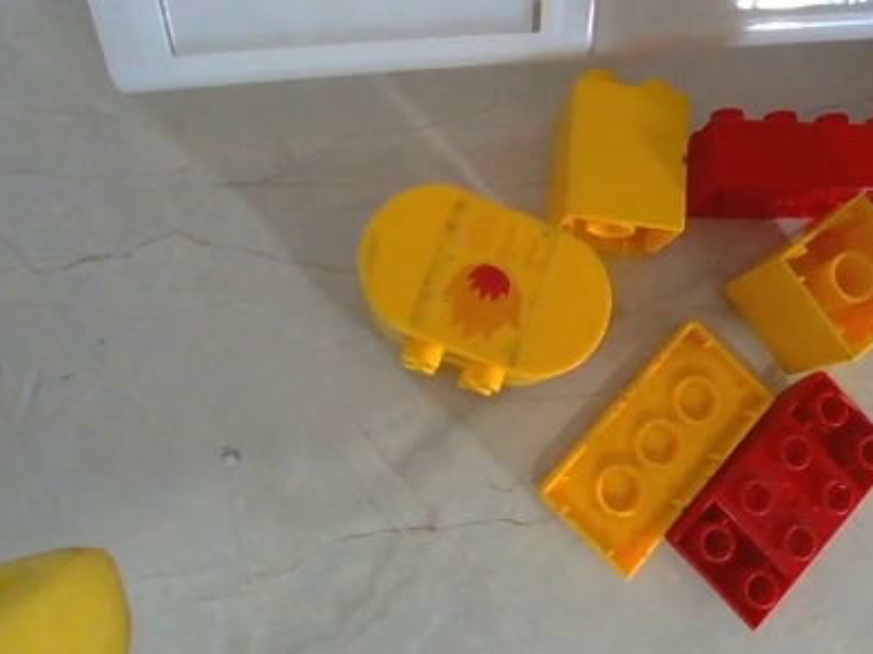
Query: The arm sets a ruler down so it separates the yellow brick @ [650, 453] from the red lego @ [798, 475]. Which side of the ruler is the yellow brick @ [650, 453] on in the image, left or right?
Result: left
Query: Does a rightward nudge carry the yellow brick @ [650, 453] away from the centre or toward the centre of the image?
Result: away from the centre
